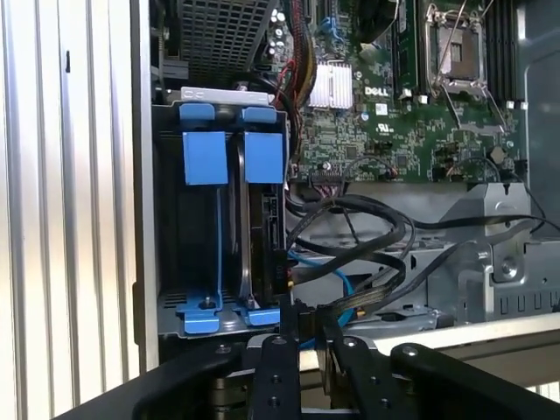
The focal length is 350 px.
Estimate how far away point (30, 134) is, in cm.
28.8
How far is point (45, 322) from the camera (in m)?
0.285
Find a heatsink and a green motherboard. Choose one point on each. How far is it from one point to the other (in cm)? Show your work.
Heatsink: pixel (331, 92), depth ≈ 32.9 cm
Green motherboard: pixel (415, 136), depth ≈ 36.3 cm
Difference across the image ≈ 9.9 cm
Depth difference = 36.3 − 32.9 = 3.4 cm
Total distance = √(difference across the image² + depth difference²) = √(9.9² + 3.4²) = 10.5 cm
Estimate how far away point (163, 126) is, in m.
0.174
